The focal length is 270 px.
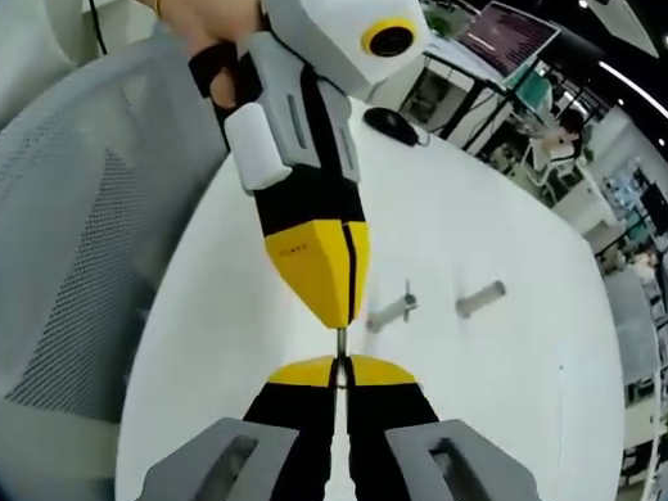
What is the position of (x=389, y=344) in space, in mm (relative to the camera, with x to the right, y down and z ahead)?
(54, 91, 248)

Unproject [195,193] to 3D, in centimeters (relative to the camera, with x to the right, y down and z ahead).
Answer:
(-15.2, -6.2, 26.8)

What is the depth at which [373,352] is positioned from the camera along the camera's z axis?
238 mm

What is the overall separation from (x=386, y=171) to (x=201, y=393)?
0.365 m

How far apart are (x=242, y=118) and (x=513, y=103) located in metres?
2.149

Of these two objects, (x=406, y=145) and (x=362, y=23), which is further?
(x=406, y=145)

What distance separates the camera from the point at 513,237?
448 millimetres

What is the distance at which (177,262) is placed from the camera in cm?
21.5

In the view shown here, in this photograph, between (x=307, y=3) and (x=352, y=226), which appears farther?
(x=352, y=226)

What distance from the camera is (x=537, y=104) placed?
1.205 metres

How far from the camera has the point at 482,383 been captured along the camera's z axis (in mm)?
258

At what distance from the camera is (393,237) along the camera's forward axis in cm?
32.5

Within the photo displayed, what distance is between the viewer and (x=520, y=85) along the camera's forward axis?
3.999ft

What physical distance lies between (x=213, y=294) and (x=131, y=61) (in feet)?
0.716

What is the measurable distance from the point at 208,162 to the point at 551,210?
149.81 inches

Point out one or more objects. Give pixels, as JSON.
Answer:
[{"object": "thin cotter pin", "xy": [341, 344]}]

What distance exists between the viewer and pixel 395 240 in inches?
12.69
